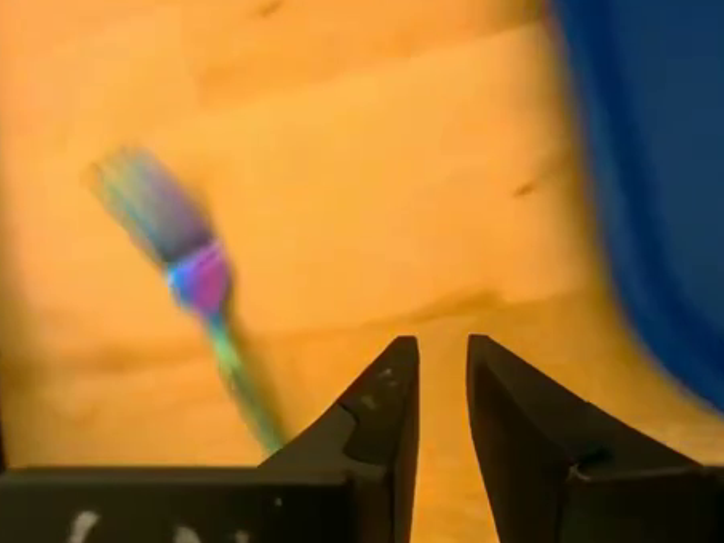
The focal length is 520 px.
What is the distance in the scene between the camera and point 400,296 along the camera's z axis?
180 mm

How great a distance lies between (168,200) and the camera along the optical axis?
0.199 m

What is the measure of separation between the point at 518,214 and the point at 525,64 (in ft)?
0.165

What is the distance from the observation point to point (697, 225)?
0.159 m

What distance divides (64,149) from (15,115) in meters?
0.027

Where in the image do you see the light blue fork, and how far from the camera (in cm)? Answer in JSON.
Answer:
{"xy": [194, 281], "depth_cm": 19.7}

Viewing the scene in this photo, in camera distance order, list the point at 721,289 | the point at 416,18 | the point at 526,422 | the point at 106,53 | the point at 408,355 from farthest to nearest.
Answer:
the point at 106,53, the point at 416,18, the point at 721,289, the point at 408,355, the point at 526,422

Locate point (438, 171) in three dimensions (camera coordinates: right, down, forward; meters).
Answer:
(0.027, -0.034, 0.177)

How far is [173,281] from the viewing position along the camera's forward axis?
0.199 meters

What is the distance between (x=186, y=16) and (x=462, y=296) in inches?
5.76

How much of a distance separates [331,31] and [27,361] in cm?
17.5

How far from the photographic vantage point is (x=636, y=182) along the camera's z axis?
16.3 centimetres

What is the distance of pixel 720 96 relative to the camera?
0.158 metres

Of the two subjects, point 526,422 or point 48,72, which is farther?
point 48,72

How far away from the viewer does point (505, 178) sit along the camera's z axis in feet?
0.564

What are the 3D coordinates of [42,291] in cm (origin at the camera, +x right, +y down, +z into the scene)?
(-12.7, 0.8, 21.2)

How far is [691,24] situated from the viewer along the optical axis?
16.0 centimetres

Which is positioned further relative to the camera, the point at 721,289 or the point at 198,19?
the point at 198,19
